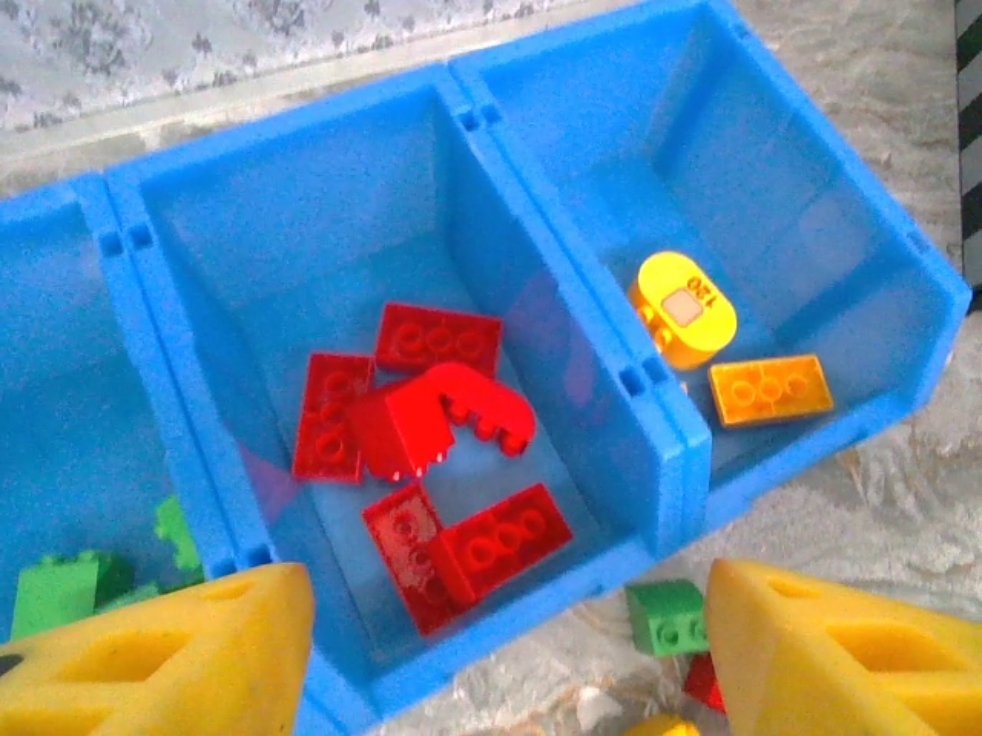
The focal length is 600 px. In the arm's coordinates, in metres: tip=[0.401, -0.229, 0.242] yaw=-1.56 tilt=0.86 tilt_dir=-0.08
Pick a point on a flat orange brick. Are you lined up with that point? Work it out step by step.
Flat orange brick: at (771, 388)
Spot straight below the gripper: (466, 615)
Gap right in the picture ≈ 0.165 m
Gap up in the picture ≈ 0.116 m
Picture right, in the arm's axes = (cos(yaw), sin(yaw)) = (cos(-1.56), sin(-1.56)) = (0.011, -1.000)
Picture up, in the arm's axes = (-sin(yaw), cos(yaw)) = (1.000, 0.011)
Move = gap right × picture right + gap up × picture up = 0.165 × (0.011, -1.000) + 0.116 × (1.000, 0.011) = (0.118, -0.164) m
Target = tip + move = (0.401, -0.229) + (0.118, -0.164) = (0.519, -0.393) m
Length of the move = √(0.118² + (-0.164)²) = 0.202 m
Lined up (within 0.02 m)? 0.202 ≥ 0.02, so no
